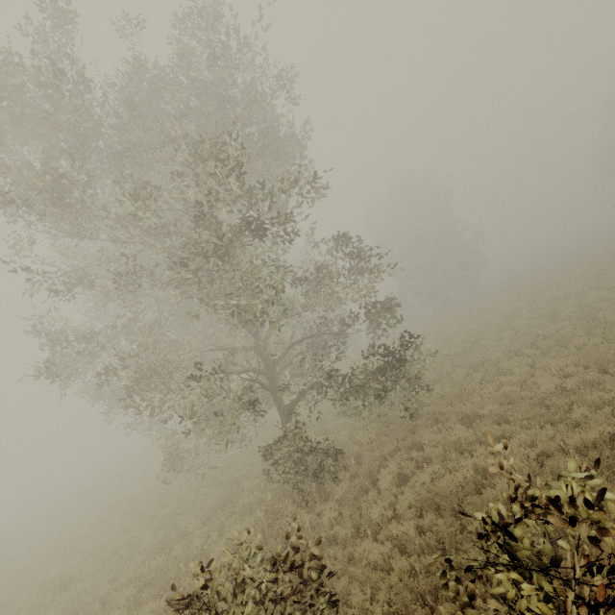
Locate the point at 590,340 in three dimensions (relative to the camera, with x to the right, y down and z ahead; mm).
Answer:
(10584, 1240, 11500)

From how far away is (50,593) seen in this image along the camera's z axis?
38.6 feet

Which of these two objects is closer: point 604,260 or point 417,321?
point 604,260

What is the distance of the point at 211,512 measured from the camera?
12.2 metres

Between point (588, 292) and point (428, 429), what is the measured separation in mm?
13878

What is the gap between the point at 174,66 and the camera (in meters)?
9.85

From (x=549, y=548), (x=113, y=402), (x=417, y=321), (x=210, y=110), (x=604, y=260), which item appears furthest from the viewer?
(x=417, y=321)

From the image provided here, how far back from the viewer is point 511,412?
9086 millimetres

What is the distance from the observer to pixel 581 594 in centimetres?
233

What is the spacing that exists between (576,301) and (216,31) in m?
20.7

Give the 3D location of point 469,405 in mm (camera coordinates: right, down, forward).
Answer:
(5595, 3370, 10625)

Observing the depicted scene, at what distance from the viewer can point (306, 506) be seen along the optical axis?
9.35m

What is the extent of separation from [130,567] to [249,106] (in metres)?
16.4

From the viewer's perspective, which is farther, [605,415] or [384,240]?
[384,240]

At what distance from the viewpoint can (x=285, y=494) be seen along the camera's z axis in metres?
10.8

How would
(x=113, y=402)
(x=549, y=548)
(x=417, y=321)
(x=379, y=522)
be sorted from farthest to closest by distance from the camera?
(x=417, y=321) > (x=113, y=402) > (x=379, y=522) > (x=549, y=548)

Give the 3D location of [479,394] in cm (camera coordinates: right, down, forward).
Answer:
(657, 333, 1177)

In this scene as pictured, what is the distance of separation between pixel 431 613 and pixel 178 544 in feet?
29.4

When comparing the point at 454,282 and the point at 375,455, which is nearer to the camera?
the point at 375,455

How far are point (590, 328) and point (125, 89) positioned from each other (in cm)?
1988

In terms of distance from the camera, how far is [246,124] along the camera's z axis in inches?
430

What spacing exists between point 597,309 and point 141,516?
2448 cm

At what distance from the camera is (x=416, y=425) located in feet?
39.0
